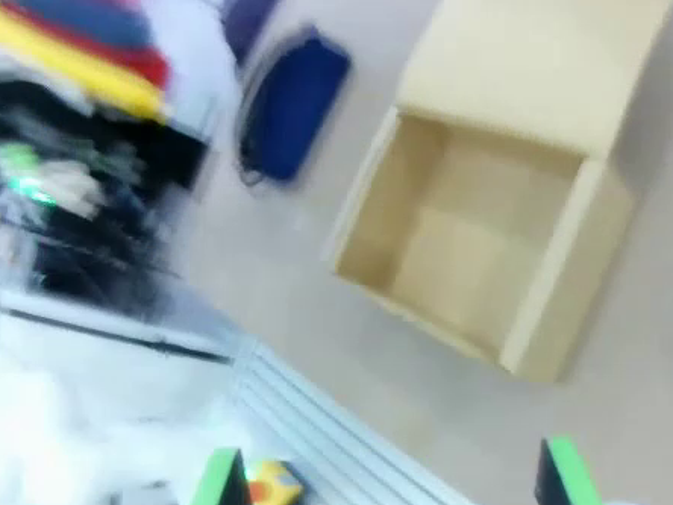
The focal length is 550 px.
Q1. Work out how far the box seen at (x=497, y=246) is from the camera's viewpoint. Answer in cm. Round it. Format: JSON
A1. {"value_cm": 52}

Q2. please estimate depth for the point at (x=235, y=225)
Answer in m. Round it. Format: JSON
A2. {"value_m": 0.86}

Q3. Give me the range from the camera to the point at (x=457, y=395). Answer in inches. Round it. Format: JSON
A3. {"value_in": 20}

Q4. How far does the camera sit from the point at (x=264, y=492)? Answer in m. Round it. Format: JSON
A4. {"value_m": 0.77}

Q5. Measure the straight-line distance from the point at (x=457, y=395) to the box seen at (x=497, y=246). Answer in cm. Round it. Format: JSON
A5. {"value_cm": 15}

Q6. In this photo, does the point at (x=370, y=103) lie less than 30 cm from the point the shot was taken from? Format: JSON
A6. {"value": false}

